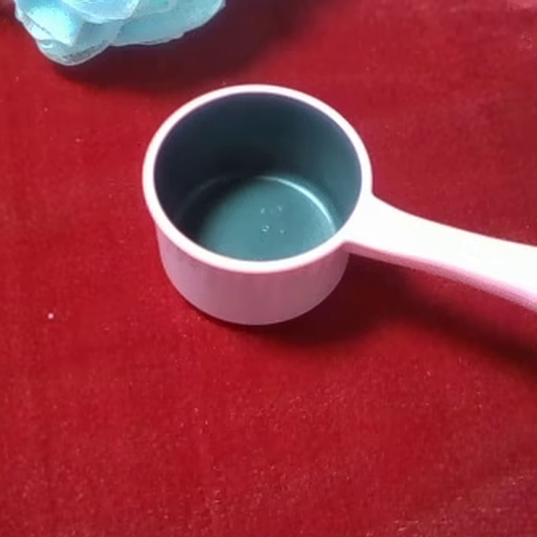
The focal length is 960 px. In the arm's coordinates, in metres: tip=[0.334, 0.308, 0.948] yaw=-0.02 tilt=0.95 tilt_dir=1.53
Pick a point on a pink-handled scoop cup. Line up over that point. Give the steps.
Pink-handled scoop cup: pixel (262, 204)
Going straight down, the gripper lands: below the image
Offset right in the image ≈ 0.028 m
Offset up in the image ≈ 0.192 m
Image right, in the arm's axes = (cos(yaw), sin(yaw)) = (cos(-0.02), sin(-0.02)) = (1.000, -0.020)
Image up, in the arm's axes = (-sin(yaw), cos(yaw)) = (0.020, 1.000)
Move = offset right * image right + offset up * image up = 0.028 * (1.000, -0.020) + 0.192 * (0.020, 1.000) = (0.032, 0.191) m
New position = tip + move = (0.334, 0.308) + (0.032, 0.191) = (0.366, 0.499) m
Length of the move = sqrt(0.032^2 + 0.191^2) = 0.194 m
Lined up before moving (within 0.02 m)? 0.194 >= 0.02, so no
